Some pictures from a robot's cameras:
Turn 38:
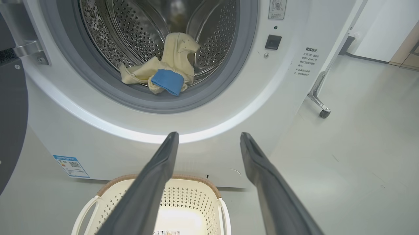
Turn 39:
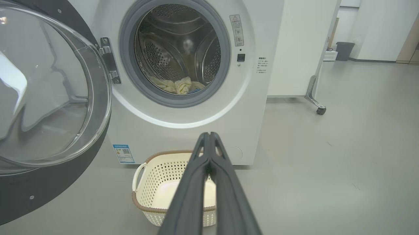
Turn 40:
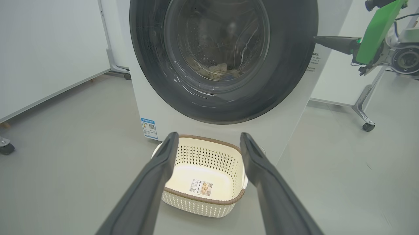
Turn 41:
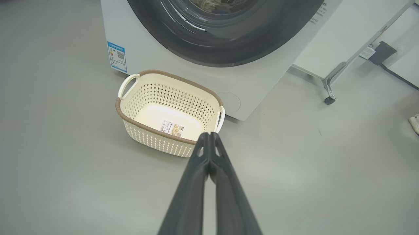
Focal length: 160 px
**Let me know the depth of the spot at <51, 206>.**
Relative to the camera, the spot at <51, 206> sits at a depth of 345 millimeters.

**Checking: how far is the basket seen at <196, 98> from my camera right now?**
From the lens, the basket seen at <196, 98> is about 570 millimeters away.

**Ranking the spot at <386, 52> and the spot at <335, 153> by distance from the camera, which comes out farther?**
Of the spot at <386, 52> and the spot at <335, 153>, the one sitting further away is the spot at <386, 52>.

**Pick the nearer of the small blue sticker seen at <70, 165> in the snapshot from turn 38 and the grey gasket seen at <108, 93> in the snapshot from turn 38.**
Comparing the small blue sticker seen at <70, 165> in the snapshot from turn 38 with the grey gasket seen at <108, 93> in the snapshot from turn 38, the nearer to the camera is the grey gasket.

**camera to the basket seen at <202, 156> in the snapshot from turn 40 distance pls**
Looking through the camera, the basket seen at <202, 156> in the snapshot from turn 40 is about 625 millimeters away.

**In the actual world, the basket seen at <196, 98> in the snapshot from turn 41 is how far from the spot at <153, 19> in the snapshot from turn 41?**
The segment joining the basket seen at <196, 98> in the snapshot from turn 41 and the spot at <153, 19> in the snapshot from turn 41 has a length of 270 millimeters.

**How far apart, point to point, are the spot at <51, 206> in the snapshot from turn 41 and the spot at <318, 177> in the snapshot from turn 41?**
A straight line from the spot at <51, 206> in the snapshot from turn 41 to the spot at <318, 177> in the snapshot from turn 41 would be 859 millimeters long.

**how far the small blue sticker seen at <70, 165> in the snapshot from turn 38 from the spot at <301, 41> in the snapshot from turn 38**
The distance from the small blue sticker seen at <70, 165> in the snapshot from turn 38 to the spot at <301, 41> in the snapshot from turn 38 is 621 millimeters.

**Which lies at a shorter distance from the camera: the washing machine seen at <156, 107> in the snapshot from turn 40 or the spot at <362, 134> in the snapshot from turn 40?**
For the washing machine seen at <156, 107> in the snapshot from turn 40 versus the spot at <362, 134> in the snapshot from turn 40, closer to the camera is the washing machine seen at <156, 107> in the snapshot from turn 40.

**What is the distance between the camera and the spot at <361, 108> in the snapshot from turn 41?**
The depth of the spot at <361, 108> in the snapshot from turn 41 is 1195 millimeters.

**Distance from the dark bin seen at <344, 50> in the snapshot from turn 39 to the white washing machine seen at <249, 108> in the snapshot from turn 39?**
The dark bin seen at <344, 50> in the snapshot from turn 39 lies at a distance from the white washing machine seen at <249, 108> in the snapshot from turn 39 of about 3420 millimeters.

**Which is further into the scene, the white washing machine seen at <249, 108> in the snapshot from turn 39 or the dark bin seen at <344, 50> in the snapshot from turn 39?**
Comparing the dark bin seen at <344, 50> in the snapshot from turn 39 and the white washing machine seen at <249, 108> in the snapshot from turn 39, the more distant object is the dark bin.

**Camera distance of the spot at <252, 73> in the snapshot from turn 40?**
The camera sees the spot at <252, 73> in the snapshot from turn 40 at a depth of 447 millimeters.

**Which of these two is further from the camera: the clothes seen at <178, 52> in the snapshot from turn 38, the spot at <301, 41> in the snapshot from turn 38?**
Of the pair the clothes seen at <178, 52> in the snapshot from turn 38 and the spot at <301, 41> in the snapshot from turn 38, the one farther out is the clothes seen at <178, 52> in the snapshot from turn 38.

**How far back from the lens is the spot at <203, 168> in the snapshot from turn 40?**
From the lens, the spot at <203, 168> in the snapshot from turn 40 is about 634 millimeters away.

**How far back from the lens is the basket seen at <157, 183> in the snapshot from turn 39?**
The basket seen at <157, 183> in the snapshot from turn 39 is at a depth of 604 millimeters.

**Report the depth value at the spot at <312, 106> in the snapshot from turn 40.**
Measured from the camera, the spot at <312, 106> in the snapshot from turn 40 is 1138 millimeters away.

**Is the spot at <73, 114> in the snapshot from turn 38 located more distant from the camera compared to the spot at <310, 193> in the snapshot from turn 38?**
nope

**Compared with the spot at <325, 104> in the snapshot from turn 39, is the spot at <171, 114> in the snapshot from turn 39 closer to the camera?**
yep

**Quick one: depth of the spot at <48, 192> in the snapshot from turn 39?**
The camera sees the spot at <48, 192> in the snapshot from turn 39 at a depth of 311 millimeters.

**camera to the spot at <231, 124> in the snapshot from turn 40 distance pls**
Relative to the camera, the spot at <231, 124> in the snapshot from turn 40 sits at a depth of 563 millimeters.

